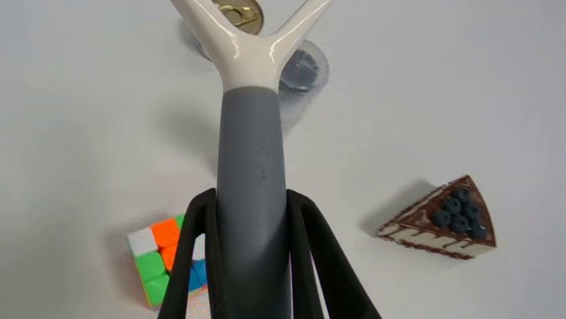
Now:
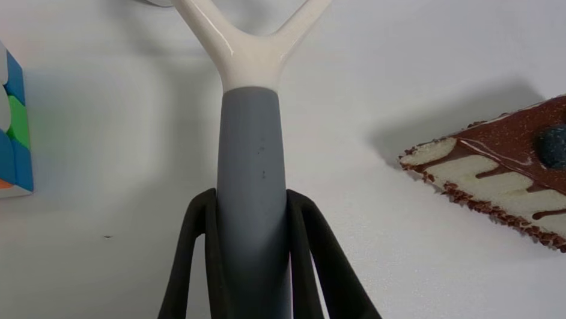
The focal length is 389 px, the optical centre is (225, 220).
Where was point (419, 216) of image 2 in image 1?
[392, 258]
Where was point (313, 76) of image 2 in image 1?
[325, 202]
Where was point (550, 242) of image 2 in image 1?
[456, 256]
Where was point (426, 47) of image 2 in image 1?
[373, 175]
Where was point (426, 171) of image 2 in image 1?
[390, 236]
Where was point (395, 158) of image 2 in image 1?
[374, 233]
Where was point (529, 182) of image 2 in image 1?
[434, 235]
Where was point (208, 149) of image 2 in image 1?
hidden
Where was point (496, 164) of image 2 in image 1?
[417, 230]
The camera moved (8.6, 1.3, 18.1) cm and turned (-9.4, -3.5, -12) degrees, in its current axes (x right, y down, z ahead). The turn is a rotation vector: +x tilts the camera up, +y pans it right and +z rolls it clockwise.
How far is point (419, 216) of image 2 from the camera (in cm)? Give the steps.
Same point in image 1: (392, 258)
Lens distortion: small
Without the rotation = (392, 258) rotated by (9.4, 3.5, 12) degrees = (414, 232)
Shift in y = 232 − 216 = 16 px
Pixels from centre = 232 − 220 = 12 px
Depth = (focal length × move down − pixels from centre × move ahead) ÷ shift = (389 × 1.3 − 12 × 18.1) ÷ 16 = (505.7 − 217.2) ÷ 16 = 288.5 ÷ 16 = 18.0 cm
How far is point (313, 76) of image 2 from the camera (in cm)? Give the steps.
Same point in image 1: (325, 202)
Lens distortion: small
Without the rotation = (325, 202) rotated by (9.4, 3.5, 12) degrees = (361, 161)
Shift in y = 161 − 76 = 85 px
Pixels from centre = 161 − 220 = -59 px
Depth = (focal length × move down − pixels from centre × move ahead) ÷ shift = (389 × 1.3 − (-59) × 18.1) ÷ 85 = (505.7 − (-1067.9)) ÷ 85 = 1573.6 ÷ 85 = 18.5 cm
